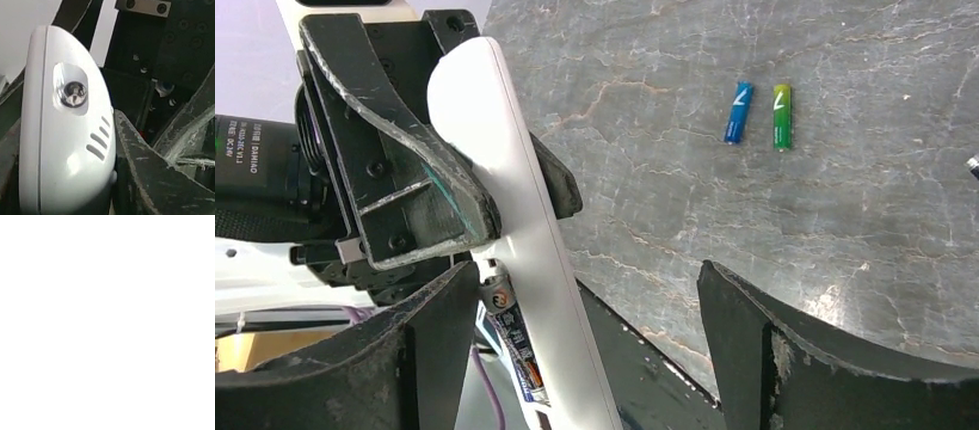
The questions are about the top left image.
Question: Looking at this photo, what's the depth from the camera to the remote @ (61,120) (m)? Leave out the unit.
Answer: 0.083

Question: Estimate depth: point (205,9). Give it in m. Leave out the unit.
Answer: 0.216

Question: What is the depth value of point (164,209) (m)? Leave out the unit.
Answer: 0.072

